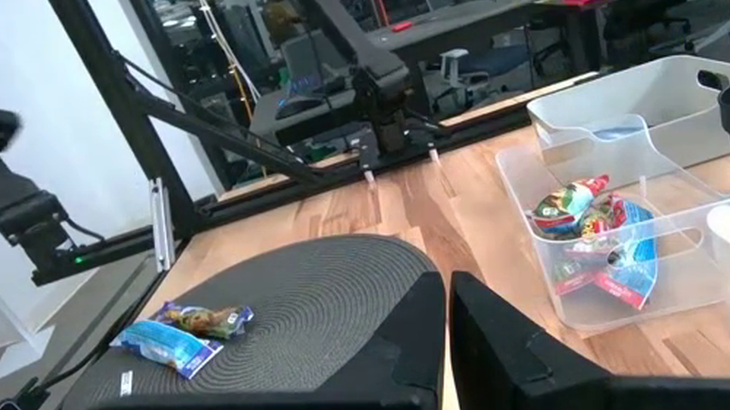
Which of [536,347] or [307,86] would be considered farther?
[307,86]

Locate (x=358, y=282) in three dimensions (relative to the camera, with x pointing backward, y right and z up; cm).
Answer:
(-48.7, -0.6, -7.9)

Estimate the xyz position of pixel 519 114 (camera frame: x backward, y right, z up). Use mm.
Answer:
(-759, 253, 148)

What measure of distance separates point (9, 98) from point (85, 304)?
4.137 ft

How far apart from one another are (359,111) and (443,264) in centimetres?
34.8

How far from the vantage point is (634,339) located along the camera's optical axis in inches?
11.88

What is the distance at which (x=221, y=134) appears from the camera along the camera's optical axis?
0.752 metres

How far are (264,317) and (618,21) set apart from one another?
3585 millimetres

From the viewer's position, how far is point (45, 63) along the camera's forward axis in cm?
305.7

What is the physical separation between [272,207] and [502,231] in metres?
0.426

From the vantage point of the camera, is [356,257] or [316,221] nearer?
[356,257]

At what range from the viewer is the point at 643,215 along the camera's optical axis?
1.236 ft

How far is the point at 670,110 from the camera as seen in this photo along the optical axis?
0.548m

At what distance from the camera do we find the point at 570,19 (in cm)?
261.0

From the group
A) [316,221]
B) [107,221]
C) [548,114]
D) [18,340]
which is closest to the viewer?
[548,114]

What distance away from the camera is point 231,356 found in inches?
17.50

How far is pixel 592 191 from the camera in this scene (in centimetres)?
41.2

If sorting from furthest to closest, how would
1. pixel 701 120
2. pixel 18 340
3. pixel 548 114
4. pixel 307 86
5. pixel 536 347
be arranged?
pixel 18 340 → pixel 307 86 → pixel 548 114 → pixel 701 120 → pixel 536 347

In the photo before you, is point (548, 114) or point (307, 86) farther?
point (307, 86)

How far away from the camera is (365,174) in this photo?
75.4 centimetres

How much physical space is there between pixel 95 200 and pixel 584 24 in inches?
126.82

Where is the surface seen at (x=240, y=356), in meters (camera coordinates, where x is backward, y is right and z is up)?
(-0.440, -0.113, -0.139)

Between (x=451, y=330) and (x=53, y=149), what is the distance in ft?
11.442
